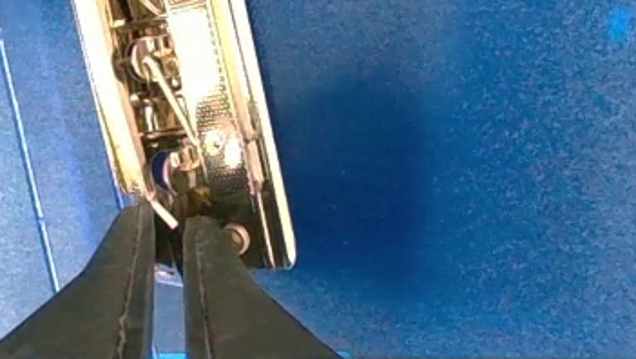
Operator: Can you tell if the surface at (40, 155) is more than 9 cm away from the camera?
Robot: Yes
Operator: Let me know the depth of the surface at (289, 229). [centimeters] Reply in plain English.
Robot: Depth: 14.3 cm.
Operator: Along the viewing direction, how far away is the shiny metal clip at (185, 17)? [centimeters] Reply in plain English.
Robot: It's 13.6 cm away.
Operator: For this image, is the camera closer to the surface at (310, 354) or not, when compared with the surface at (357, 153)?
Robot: Yes
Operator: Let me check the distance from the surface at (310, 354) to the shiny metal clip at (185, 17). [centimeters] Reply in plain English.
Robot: Just about 7.3 cm.
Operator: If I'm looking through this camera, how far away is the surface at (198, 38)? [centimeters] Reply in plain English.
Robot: Roughly 13.7 cm.
